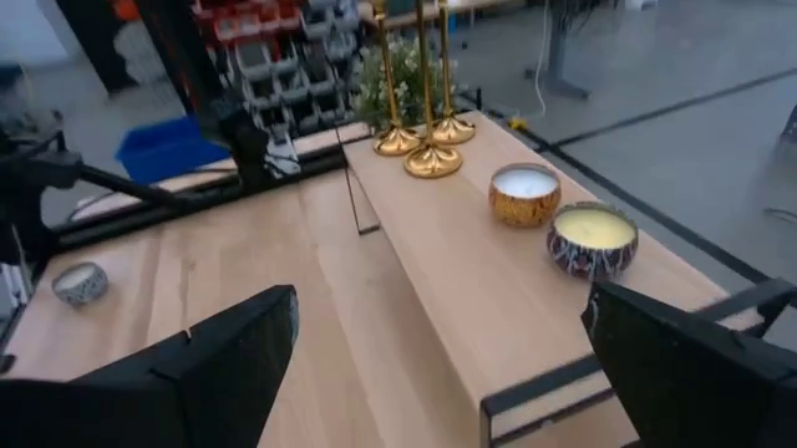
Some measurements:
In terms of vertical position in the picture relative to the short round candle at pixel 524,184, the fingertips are further down.
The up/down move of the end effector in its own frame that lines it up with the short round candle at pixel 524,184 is 3.2 centimetres down.
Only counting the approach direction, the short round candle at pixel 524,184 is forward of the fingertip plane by 24.6 centimetres.
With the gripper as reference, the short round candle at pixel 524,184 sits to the right.
